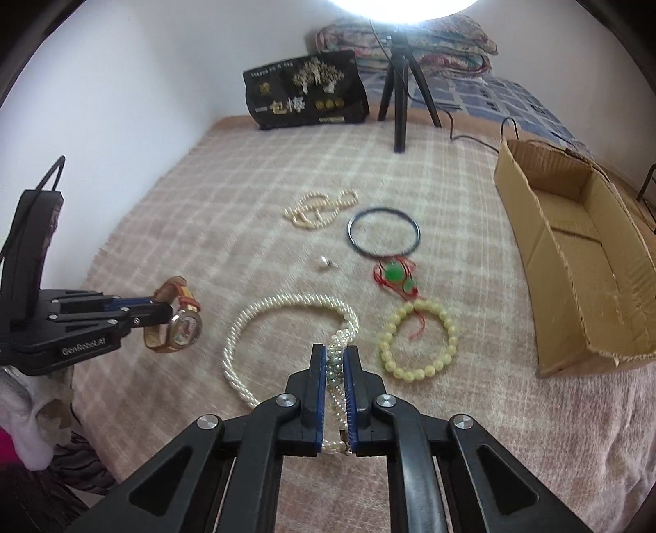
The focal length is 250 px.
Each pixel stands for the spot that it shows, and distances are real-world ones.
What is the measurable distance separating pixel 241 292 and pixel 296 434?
179 millimetres

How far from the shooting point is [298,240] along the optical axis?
0.815ft

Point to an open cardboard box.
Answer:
[574,254]

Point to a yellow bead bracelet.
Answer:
(417, 338)

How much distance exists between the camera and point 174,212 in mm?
332

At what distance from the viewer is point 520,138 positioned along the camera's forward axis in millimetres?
321

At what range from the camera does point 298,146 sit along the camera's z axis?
1.222 feet

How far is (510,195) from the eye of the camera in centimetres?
20.0

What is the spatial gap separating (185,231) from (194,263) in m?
0.074

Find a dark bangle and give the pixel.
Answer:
(383, 232)

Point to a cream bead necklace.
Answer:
[320, 208]

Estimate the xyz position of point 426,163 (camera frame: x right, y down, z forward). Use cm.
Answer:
(12.8, -16.1, 29.1)

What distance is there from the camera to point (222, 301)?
22.4cm

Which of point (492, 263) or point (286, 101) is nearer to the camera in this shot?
point (492, 263)

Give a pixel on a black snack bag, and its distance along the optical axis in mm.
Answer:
(305, 90), 363 mm

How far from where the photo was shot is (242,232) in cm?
27.1

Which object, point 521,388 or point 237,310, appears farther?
point 237,310

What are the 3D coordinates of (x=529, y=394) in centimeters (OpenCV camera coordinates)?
(14.9, 8.2, 13.1)

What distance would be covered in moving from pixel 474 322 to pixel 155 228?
1.415ft

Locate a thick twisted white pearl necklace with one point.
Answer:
(284, 300)

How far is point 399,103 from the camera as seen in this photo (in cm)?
28.9

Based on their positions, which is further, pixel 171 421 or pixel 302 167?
pixel 302 167

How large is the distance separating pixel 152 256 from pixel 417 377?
0.346 m
